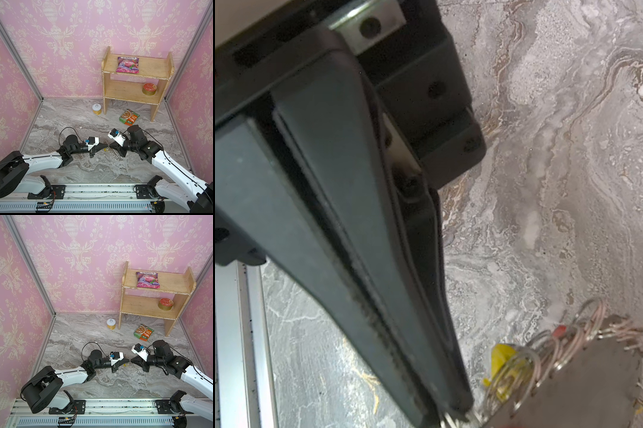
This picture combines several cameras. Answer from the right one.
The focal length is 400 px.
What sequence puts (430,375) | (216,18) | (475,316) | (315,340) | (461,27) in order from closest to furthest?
(430,375) < (216,18) < (475,316) < (315,340) < (461,27)

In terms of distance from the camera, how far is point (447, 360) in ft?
0.30

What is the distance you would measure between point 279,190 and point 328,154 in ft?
0.04

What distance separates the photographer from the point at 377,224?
0.09 metres

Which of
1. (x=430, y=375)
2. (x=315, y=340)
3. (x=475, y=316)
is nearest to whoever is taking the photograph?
(x=430, y=375)

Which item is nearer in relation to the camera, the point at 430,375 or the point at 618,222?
the point at 430,375

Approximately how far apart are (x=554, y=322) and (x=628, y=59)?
0.884 ft

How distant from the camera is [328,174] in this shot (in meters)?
0.10

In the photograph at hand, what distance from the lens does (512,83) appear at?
412mm

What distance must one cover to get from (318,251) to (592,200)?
27.8 cm

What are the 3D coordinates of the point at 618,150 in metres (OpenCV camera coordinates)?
(0.168, -0.052, 0.337)

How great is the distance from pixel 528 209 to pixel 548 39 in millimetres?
205

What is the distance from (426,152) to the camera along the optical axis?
14.4 cm

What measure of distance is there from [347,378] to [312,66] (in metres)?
0.25

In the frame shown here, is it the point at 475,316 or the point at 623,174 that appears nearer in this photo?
the point at 475,316

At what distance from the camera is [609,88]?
375mm

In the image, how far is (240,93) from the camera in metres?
0.10

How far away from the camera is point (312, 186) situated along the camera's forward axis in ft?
0.32

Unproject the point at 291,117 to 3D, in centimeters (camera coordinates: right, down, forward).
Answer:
(-3.0, -2.0, 9.9)

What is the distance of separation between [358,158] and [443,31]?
0.05 m

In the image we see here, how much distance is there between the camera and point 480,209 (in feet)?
1.13

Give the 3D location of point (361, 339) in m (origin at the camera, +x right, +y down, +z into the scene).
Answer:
(-0.014, 0.026, 0.089)
